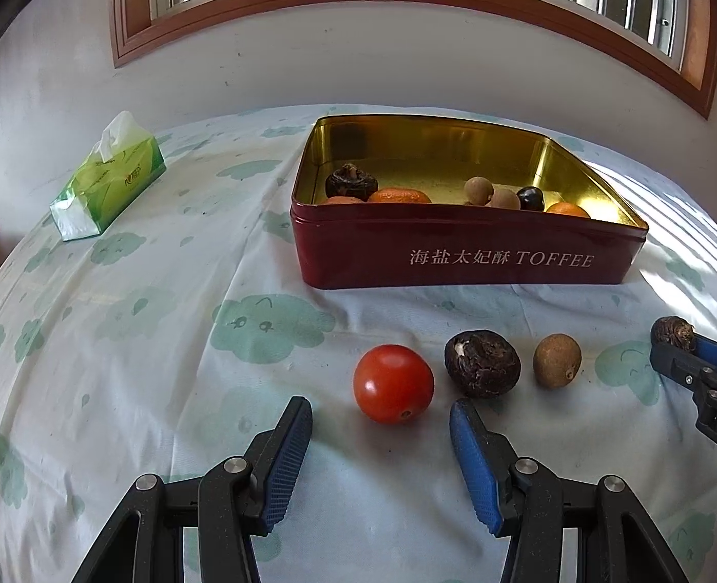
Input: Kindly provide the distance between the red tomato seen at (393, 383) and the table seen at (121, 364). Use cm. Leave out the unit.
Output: 15.1
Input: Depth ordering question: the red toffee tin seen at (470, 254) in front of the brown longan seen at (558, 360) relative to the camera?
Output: No.
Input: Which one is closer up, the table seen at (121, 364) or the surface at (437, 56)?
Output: table seen at (121, 364)
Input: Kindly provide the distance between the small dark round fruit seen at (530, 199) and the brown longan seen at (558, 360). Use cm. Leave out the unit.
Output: 15.3
